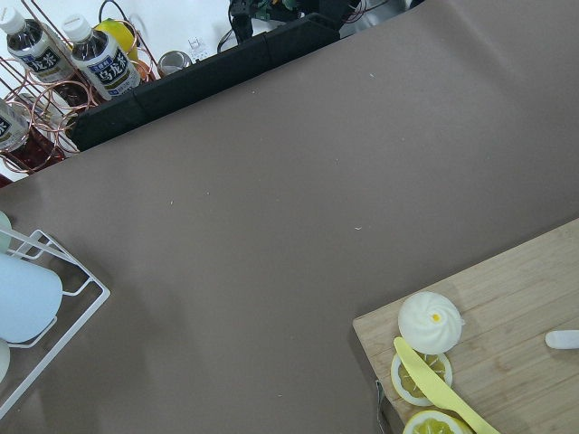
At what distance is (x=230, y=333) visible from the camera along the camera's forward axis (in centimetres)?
45.4

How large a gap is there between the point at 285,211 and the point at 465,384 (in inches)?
10.27

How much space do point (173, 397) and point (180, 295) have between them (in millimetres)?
107

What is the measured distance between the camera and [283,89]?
0.568 meters

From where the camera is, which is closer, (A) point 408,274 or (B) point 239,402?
(B) point 239,402

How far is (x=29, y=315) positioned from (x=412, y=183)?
0.419m

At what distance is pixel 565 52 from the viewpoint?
540 mm

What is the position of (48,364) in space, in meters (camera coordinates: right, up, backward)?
(-0.267, -0.161, -0.463)

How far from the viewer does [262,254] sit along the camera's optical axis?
484mm

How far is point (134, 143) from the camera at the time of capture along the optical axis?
563mm

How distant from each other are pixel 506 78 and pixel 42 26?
0.603 m

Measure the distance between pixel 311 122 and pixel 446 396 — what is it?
34.8cm

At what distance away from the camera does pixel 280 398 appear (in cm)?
42.3

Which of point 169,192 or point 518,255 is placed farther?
point 169,192

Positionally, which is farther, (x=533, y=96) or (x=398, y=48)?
(x=398, y=48)

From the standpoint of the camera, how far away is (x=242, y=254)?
48.7 centimetres

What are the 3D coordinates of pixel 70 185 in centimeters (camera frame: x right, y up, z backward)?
(-28.7, 4.4, -55.0)

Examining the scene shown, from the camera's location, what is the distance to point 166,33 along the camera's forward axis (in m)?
0.705

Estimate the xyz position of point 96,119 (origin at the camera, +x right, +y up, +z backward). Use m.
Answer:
(-0.248, 0.128, -0.538)

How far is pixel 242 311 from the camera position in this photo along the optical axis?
462mm

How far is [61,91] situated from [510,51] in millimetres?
630

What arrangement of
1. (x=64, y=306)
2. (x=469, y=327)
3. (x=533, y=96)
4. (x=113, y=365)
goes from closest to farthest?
(x=469, y=327), (x=113, y=365), (x=64, y=306), (x=533, y=96)

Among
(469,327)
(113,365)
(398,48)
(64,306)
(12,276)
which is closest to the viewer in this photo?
(12,276)
